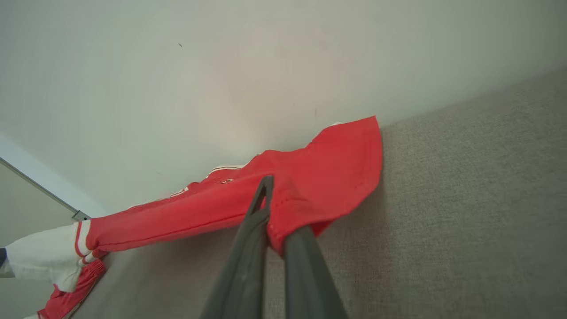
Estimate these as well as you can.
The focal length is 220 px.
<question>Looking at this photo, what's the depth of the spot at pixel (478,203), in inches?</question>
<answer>The spot at pixel (478,203) appears at a camera distance of 5.4 inches.</answer>
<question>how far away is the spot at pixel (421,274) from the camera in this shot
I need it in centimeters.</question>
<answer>The spot at pixel (421,274) appears at a camera distance of 12.7 centimeters.</answer>
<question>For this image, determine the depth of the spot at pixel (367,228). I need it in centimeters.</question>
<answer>From the viewpoint of this photo, the spot at pixel (367,228) is 16.1 centimeters away.</answer>
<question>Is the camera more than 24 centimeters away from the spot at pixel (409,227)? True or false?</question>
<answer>False</answer>
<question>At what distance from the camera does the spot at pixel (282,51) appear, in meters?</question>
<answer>The spot at pixel (282,51) lies at roughly 0.313 meters from the camera.</answer>
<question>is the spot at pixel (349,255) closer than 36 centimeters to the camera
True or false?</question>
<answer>True</answer>
